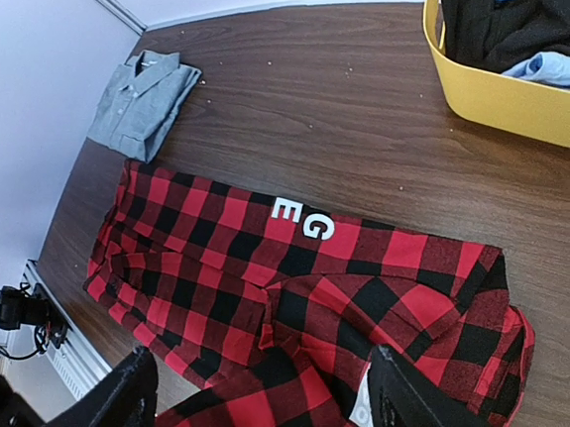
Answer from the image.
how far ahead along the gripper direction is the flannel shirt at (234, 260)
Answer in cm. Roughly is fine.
27 centimeters.

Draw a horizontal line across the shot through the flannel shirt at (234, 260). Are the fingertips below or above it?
Below.

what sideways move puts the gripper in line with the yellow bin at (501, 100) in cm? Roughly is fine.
Right 22 centimeters.

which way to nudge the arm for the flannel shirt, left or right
Left.

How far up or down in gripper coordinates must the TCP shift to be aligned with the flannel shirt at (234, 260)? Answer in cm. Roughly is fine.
Down 16 centimeters.

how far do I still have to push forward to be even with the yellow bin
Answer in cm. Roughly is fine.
19 centimeters.

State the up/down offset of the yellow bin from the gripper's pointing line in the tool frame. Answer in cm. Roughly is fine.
Up 6 centimeters.

